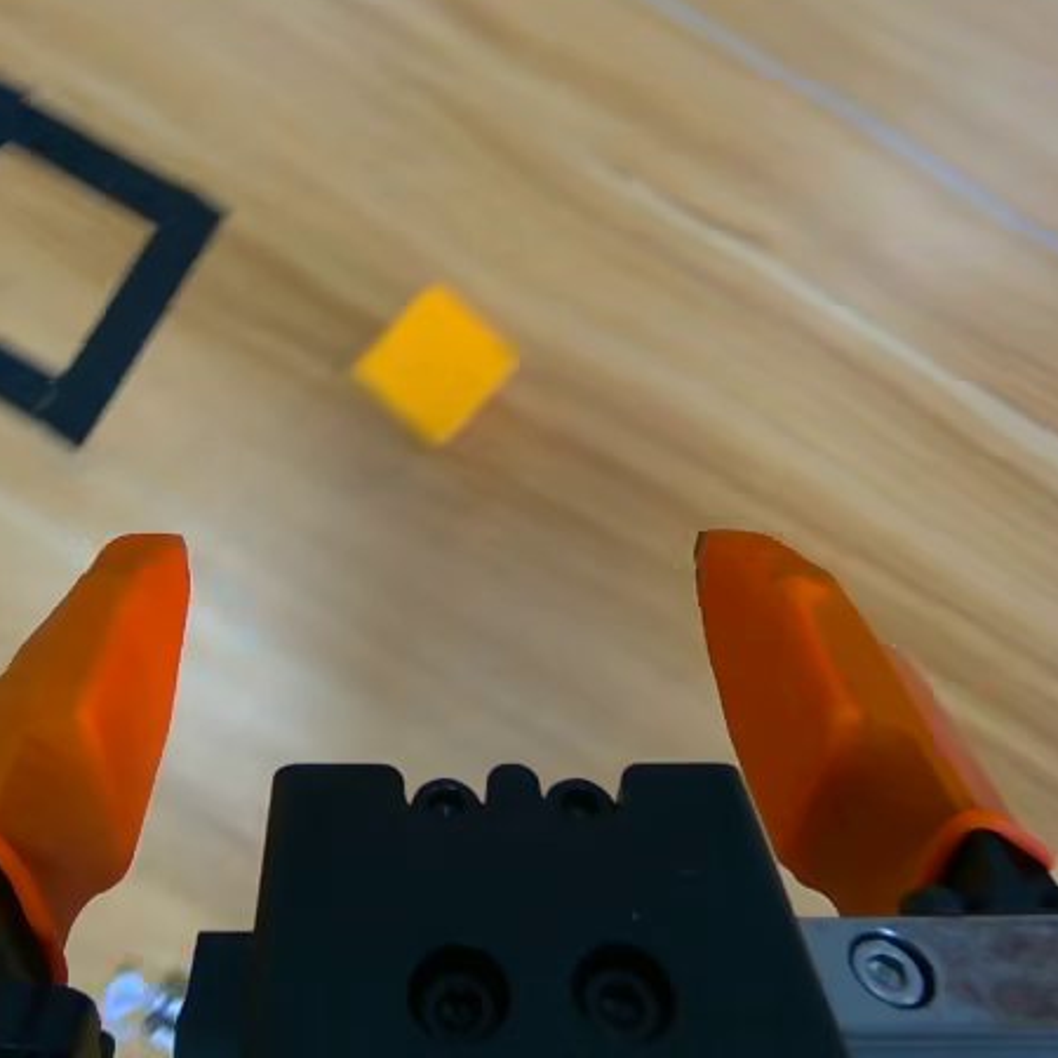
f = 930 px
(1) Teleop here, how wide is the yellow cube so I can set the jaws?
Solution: 3.9 cm
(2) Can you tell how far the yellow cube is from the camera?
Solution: 29.8 cm
